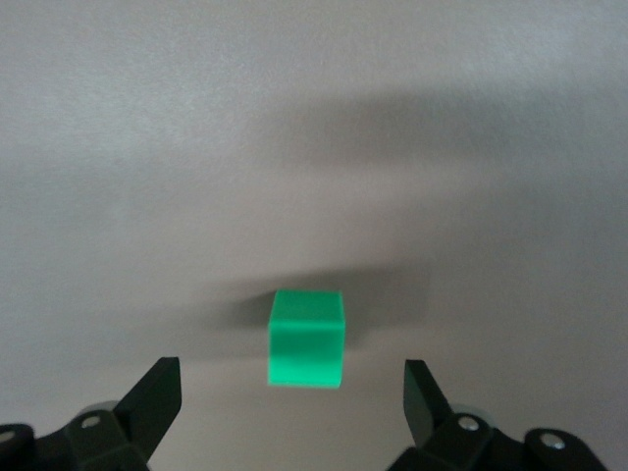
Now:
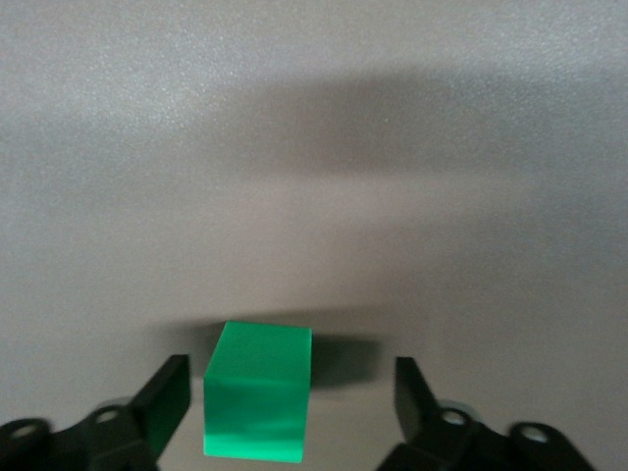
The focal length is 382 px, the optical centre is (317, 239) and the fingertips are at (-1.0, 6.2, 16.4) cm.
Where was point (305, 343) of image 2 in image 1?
[338, 302]
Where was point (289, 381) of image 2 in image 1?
[329, 325]
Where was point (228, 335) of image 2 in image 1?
[279, 298]
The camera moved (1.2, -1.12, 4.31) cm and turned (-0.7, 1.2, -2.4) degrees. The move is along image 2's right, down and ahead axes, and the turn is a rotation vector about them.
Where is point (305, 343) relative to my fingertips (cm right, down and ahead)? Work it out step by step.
Same point in image 1: (338, 302)
Lens distortion: small
Corrected for the turn = (338, 302) rotated by (0.7, -1.2, 2.4) degrees = (327, 298)
Shift in y = 298 - 343 = -45 px
Pixels from centre = 298 - 239 = 59 px
Depth = (focal length * move down - pixels from centre * move ahead) / shift = (382 * (-1.12) - 59 * 4.31) / (-45) = (-427.84 - 254.29) / (-45) = -682.13 / (-45) = 15.2 cm
Right of the camera = (x - centre x) * depth / focal length = (305 - 317) * 15.2 / 382 = -0.5 cm
Down from the camera = (y - centre y) * depth / focal length = (343 - 239) * 15.2 / 382 = 4.1 cm
From the fingertips = (right, down, depth) - fingertips = (-0.5, 4.1, 15.2) - (-1.0, 6.2, 16.4) = (0.5, -2.1, -1.2) cm
Between the fingers? no
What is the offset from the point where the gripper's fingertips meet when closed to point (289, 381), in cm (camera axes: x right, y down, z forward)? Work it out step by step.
Same point in image 1: (329, 325)
Lens distortion: small
Corrected for the turn = (329, 325) rotated by (0.7, -1.2, 2.4) degrees = (317, 320)
Shift in y = 320 - 381 = -61 px
Pixels from centre = 320 - 239 = 81 px
Depth = (focal length * move down - pixels from centre * move ahead) / shift = (382 * (-1.12) - 81 * 4.31) / (-61) = (-427.84 - 349.11) / (-61) = -776.95 / (-61) = 12.7 cm
Right of the camera = (x - centre x) * depth / focal length = (289 - 317) * 12.7 / 382 = -0.9 cm
Down from the camera = (y - centre y) * depth / focal length = (381 - 239) * 12.7 / 382 = 4.7 cm
From the fingertips = (right, down, depth) - fingertips = (-0.9, 4.7, 12.7) - (-1.0, 6.2, 16.4) = (0.1, -1.5, -3.7) cm
Between the fingers? no
